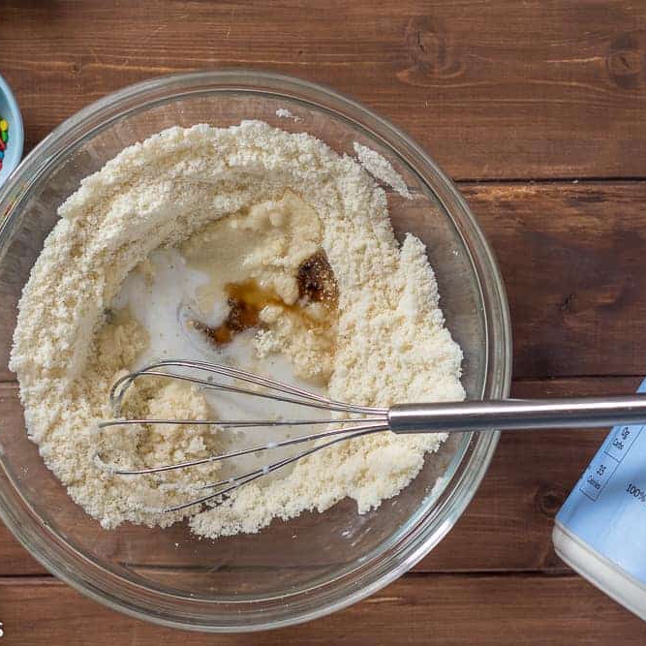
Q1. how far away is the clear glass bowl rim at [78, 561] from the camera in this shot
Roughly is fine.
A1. 504 millimetres.

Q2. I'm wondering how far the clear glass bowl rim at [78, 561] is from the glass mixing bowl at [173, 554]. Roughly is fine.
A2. 46 millimetres.

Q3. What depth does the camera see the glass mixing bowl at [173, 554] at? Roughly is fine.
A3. 514 millimetres.

